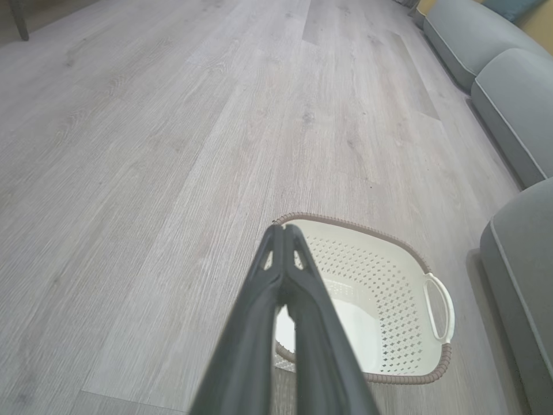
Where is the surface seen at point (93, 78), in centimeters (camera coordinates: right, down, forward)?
(-52.2, -36.8, 79.5)

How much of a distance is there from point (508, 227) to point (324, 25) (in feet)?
5.38

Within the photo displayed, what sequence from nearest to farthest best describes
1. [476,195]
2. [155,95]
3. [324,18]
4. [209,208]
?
[209,208] < [155,95] < [476,195] < [324,18]

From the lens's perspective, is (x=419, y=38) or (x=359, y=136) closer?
(x=359, y=136)

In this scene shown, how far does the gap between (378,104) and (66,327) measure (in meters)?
1.27

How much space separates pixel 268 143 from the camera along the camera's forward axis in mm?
827

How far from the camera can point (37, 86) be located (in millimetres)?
719

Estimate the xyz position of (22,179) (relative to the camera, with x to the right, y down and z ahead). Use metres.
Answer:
(-0.503, -0.055, 0.560)

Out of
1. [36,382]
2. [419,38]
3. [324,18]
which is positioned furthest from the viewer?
[419,38]

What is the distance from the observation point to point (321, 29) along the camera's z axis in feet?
5.40

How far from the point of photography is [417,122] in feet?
4.00

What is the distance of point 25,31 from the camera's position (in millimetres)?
796

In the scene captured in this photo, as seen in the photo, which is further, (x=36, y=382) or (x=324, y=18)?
(x=324, y=18)

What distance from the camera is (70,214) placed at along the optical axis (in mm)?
544

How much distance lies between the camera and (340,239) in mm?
520

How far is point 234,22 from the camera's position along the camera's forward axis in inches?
51.64

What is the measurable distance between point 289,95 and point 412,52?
1484 mm

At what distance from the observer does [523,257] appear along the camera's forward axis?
572 mm

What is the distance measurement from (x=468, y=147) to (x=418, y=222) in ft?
2.28

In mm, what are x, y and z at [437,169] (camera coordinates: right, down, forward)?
(603, -144, 1016)

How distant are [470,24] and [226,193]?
2117mm

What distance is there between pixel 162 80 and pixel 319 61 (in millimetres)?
783

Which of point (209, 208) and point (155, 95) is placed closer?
point (209, 208)
